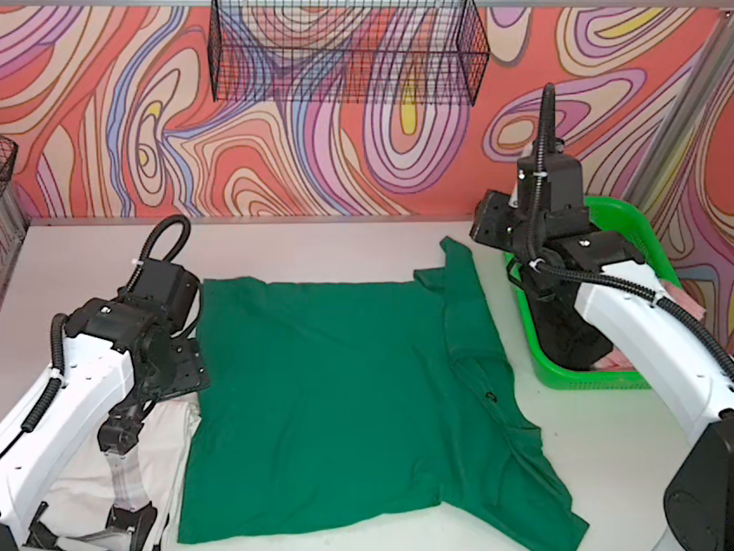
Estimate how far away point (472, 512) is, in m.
0.863
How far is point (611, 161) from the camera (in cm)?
119.6
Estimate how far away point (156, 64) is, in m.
1.037
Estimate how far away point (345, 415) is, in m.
0.962
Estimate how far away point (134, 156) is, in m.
1.172
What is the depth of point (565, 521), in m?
0.862
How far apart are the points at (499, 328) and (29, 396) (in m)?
0.800
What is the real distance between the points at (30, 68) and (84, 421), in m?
0.728
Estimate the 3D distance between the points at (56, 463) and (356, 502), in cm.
49.1
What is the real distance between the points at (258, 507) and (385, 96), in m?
0.701
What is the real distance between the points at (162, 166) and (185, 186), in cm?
6.0
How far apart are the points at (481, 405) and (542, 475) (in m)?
0.131
